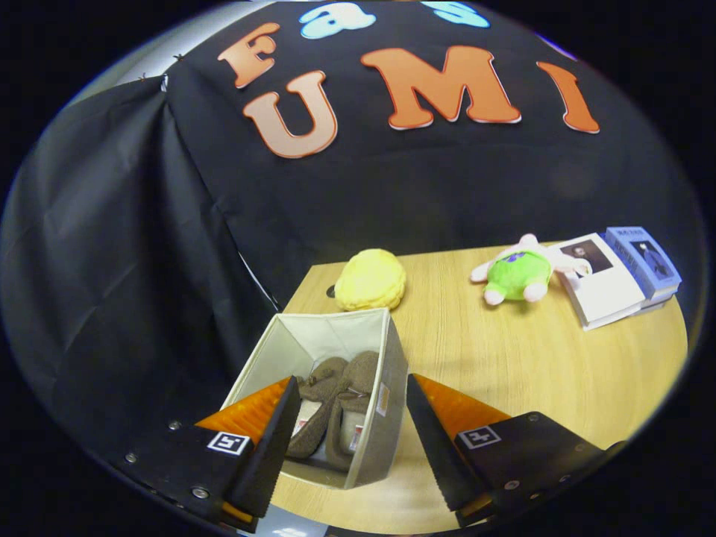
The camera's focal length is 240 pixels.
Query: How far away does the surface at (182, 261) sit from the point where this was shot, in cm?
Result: 65.4 cm
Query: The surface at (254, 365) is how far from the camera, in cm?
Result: 29.7 cm
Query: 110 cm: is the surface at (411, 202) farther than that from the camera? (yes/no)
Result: no
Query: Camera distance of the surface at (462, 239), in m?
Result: 0.683 m
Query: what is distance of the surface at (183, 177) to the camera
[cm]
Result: 63.0 cm
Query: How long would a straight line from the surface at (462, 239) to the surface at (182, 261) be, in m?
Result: 0.892 m
